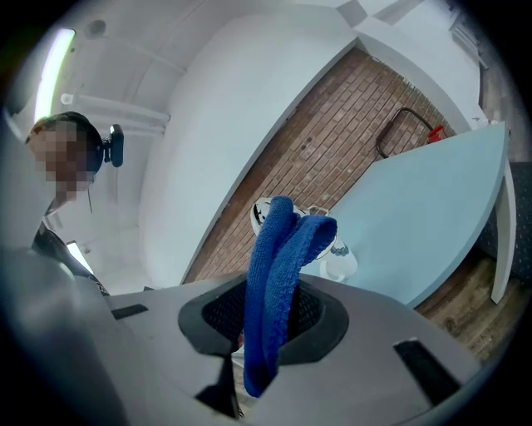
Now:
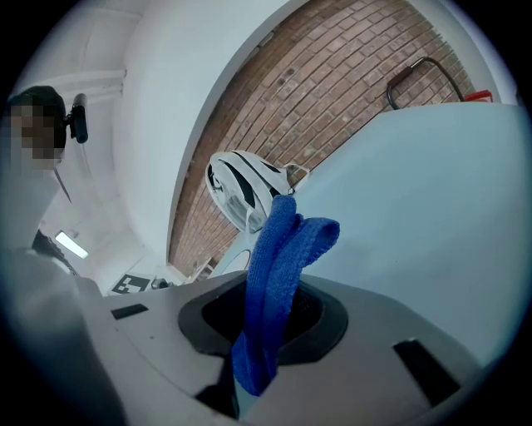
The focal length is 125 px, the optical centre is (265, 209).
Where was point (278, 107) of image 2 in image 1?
[302, 166]
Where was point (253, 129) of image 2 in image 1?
[282, 181]
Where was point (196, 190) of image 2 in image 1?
[226, 230]
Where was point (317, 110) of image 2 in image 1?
[330, 166]
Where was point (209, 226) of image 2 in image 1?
[234, 264]
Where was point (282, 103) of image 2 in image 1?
[304, 163]
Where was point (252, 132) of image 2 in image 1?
[282, 184]
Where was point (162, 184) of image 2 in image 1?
[195, 221]
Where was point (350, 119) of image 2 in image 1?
[353, 170]
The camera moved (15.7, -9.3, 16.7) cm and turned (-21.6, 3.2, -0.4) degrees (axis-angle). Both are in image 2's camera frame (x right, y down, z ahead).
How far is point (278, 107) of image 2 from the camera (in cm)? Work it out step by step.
Match in image 1: (302, 166)
Lens distortion: too large to triangulate
Depth by eye ≈ 54.1 cm
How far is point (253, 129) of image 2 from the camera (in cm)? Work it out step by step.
Match in image 1: (282, 181)
Lens distortion: too large to triangulate
Depth by eye ≈ 64.0 cm
